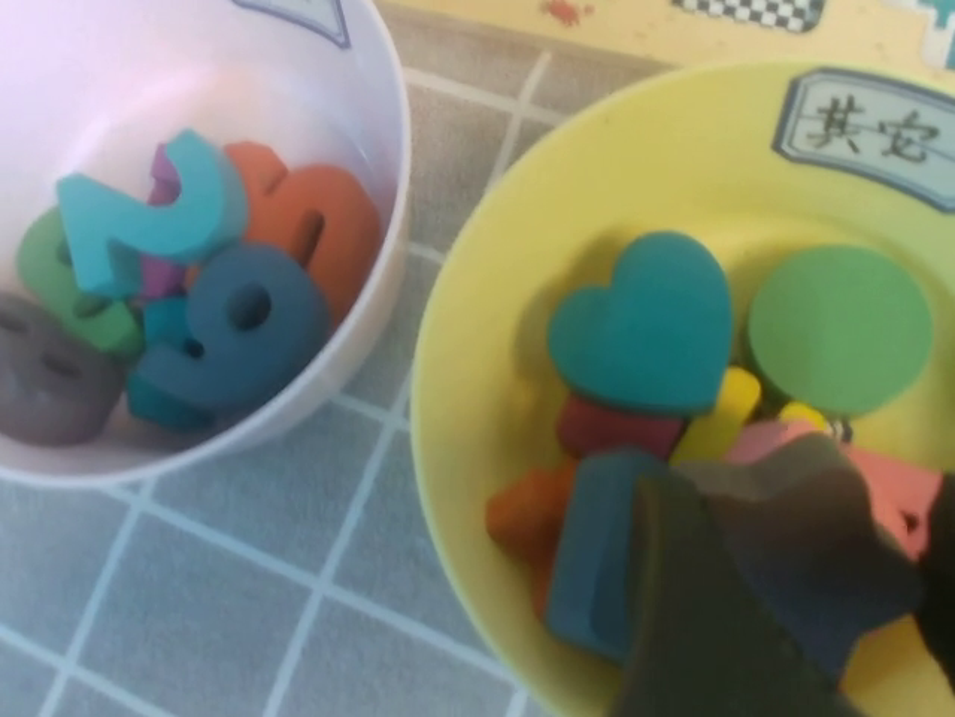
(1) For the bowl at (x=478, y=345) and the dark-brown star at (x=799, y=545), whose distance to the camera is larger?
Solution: the bowl
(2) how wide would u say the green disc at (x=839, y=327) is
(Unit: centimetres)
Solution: roughly 3.3cm
